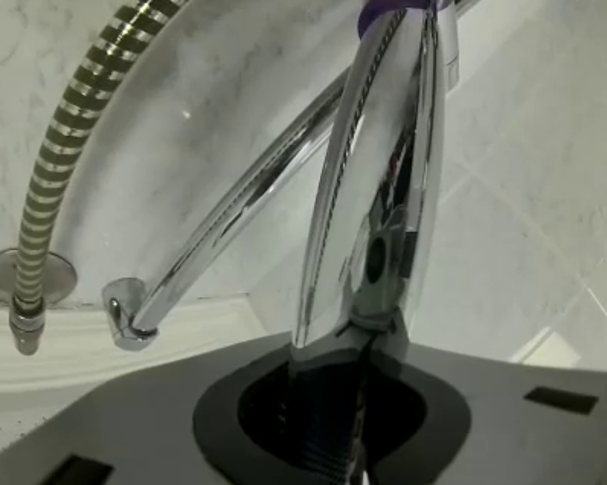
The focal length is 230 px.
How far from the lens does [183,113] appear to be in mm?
114

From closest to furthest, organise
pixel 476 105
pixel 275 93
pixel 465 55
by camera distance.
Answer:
pixel 275 93 → pixel 465 55 → pixel 476 105

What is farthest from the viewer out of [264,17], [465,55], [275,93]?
[465,55]

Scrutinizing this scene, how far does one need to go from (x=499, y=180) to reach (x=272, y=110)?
0.955 feet

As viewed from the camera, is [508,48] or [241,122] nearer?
[241,122]

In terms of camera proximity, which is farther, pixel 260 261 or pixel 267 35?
pixel 260 261

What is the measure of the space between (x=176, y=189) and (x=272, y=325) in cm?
27.8

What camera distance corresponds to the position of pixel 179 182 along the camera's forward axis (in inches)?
5.87

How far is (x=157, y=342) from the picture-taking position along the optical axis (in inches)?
9.57

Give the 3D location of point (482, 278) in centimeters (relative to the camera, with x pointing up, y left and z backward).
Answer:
(-5.0, -21.7, -23.8)

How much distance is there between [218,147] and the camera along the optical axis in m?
0.145

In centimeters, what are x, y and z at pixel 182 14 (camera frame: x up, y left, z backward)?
(10.3, 6.0, -7.0)

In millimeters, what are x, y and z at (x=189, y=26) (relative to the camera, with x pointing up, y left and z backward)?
(101, 58, -77)

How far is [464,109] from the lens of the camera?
25.5cm

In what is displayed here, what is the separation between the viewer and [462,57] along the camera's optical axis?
20.5cm

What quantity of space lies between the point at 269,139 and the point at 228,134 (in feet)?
0.112

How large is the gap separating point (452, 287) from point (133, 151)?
336 millimetres

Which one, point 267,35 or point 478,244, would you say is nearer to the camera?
point 267,35

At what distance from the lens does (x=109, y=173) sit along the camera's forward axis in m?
0.113

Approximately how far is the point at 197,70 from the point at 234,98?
2.9cm

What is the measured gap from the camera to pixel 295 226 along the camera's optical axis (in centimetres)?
30.6

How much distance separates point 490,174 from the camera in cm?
23.9

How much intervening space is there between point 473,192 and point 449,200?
3.4 centimetres
